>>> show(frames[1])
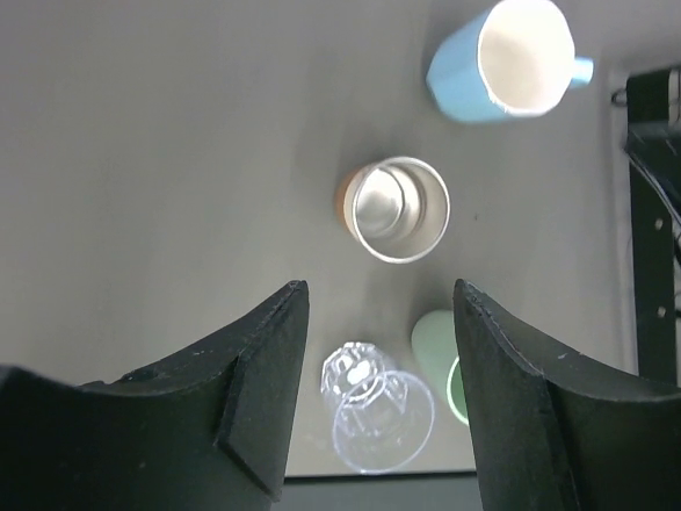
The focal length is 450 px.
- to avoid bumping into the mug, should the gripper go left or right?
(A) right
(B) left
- (B)
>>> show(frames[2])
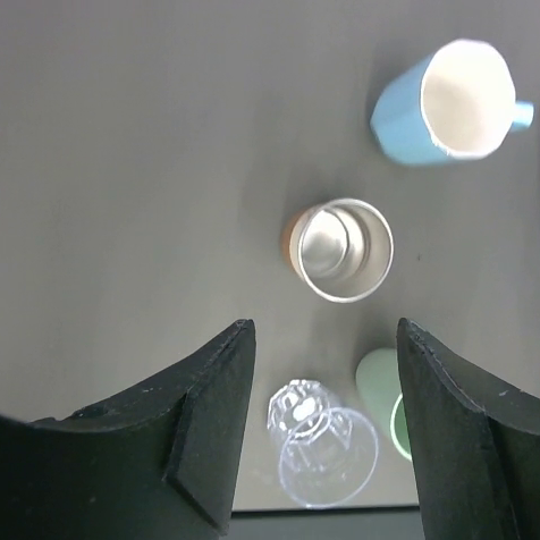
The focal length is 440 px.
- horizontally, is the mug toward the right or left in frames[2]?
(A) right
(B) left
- (A)
